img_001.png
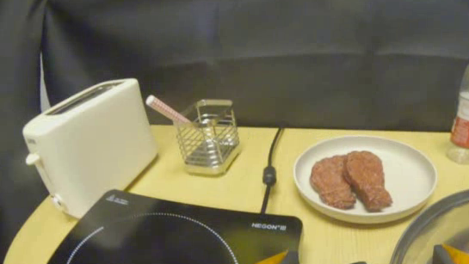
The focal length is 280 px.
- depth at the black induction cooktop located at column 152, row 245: 26.1 centimeters
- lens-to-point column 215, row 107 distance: 51.0 centimeters
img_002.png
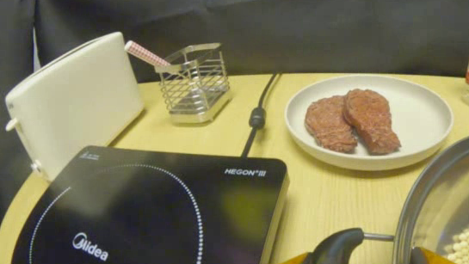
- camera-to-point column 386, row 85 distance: 35.9 centimeters
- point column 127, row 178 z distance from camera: 25.1 centimeters
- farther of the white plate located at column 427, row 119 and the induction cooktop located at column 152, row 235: the white plate
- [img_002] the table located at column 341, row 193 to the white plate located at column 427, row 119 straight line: 17.2 centimeters
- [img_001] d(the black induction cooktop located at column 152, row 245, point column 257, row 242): 11.6 centimeters
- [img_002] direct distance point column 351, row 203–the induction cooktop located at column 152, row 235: 17.9 centimeters
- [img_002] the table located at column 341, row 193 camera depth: 24.5 centimeters
